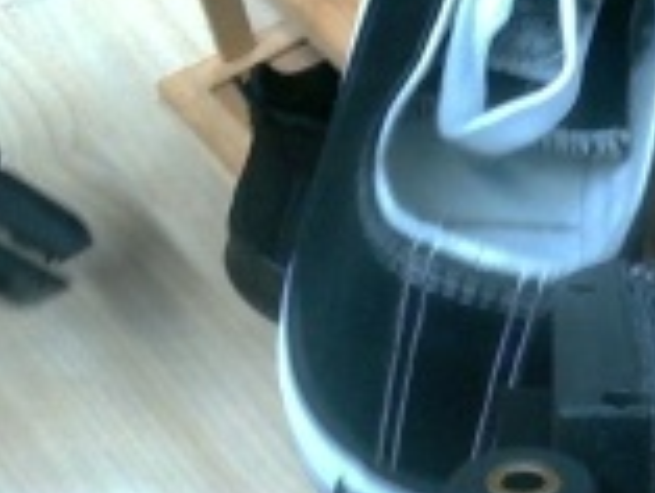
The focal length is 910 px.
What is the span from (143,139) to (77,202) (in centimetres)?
4.8

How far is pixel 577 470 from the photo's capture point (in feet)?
0.237

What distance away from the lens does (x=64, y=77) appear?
0.543 m

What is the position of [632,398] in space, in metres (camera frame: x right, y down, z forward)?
(0.028, 0.014, 0.079)

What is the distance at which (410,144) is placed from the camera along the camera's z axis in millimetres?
178

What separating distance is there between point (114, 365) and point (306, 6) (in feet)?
0.727

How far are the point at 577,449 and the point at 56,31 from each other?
53.3cm

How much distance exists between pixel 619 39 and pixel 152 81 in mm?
387

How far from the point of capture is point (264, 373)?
42.3cm

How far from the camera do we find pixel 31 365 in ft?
1.454

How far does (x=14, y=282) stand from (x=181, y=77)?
19.0cm

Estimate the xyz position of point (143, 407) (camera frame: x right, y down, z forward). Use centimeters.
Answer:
(-7.7, 7.1, 42.3)

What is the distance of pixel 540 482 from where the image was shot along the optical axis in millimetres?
73

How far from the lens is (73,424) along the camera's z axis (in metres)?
0.423

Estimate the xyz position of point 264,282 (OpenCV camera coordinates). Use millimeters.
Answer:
(-24, 15, 397)

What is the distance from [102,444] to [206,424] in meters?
0.043

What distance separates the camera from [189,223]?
1.564ft

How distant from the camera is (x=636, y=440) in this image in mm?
77
